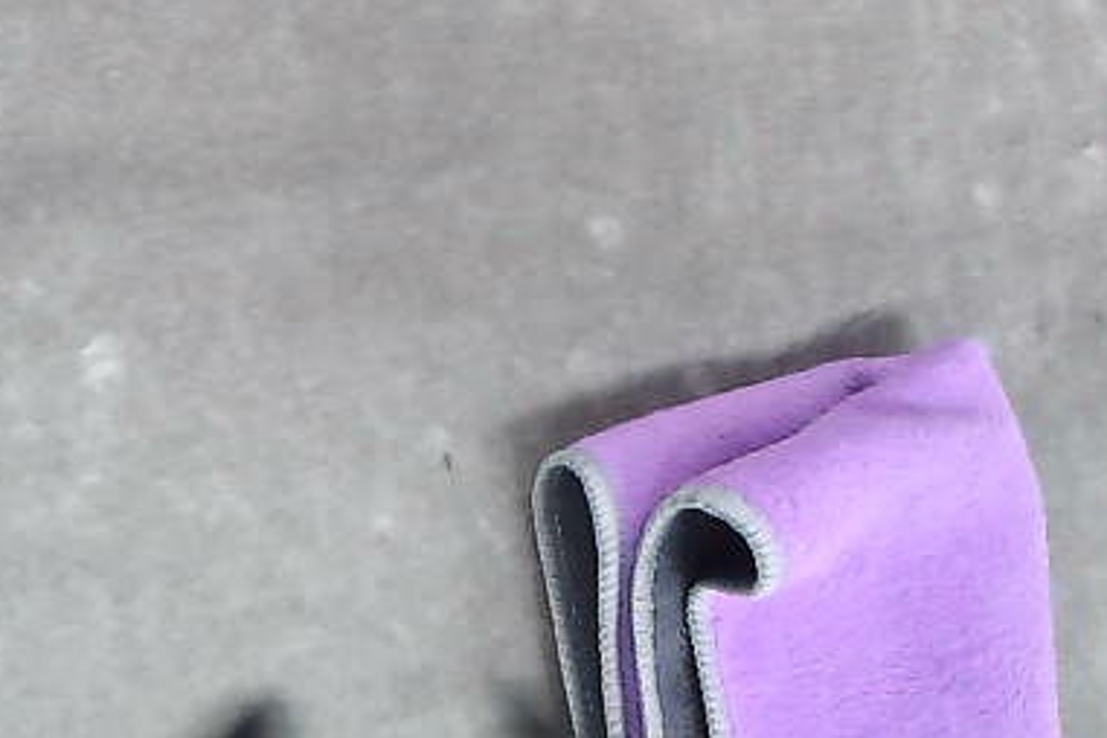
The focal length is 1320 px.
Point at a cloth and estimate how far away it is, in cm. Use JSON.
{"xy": [800, 562], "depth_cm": 28.4}
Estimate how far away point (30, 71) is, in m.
0.26
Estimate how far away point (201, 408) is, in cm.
27.5
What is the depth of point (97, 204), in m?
0.27
